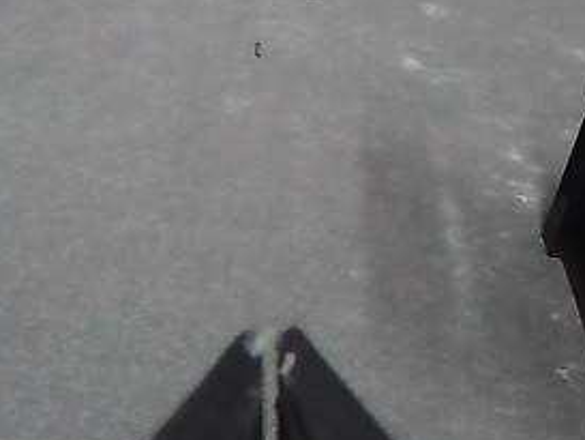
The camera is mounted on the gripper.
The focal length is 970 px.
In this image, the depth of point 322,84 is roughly 45 centimetres.
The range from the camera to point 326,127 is 42 centimetres.
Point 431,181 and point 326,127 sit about 5 centimetres from each other.
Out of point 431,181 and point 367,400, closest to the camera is point 367,400.
